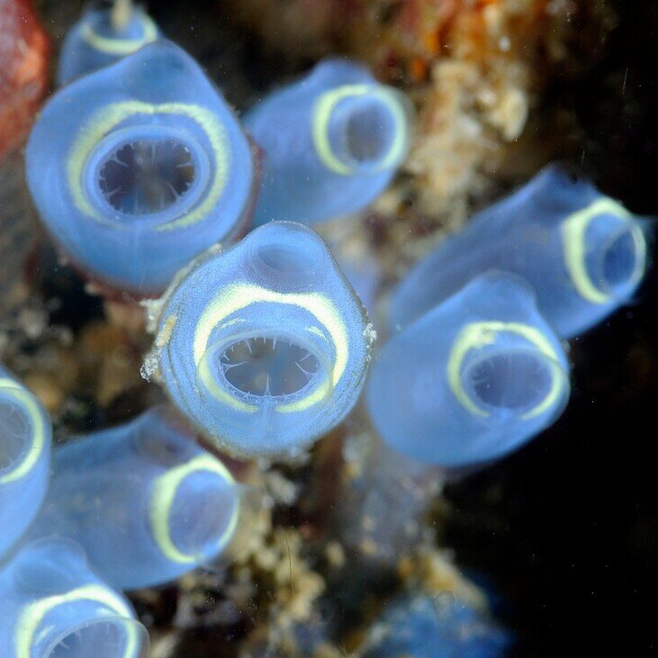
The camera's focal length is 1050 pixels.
1. Before I do anything, I need to know how wide the translucent blue tube at (x=540, y=253) is. Report lengths in cm. Digits only.
0.8
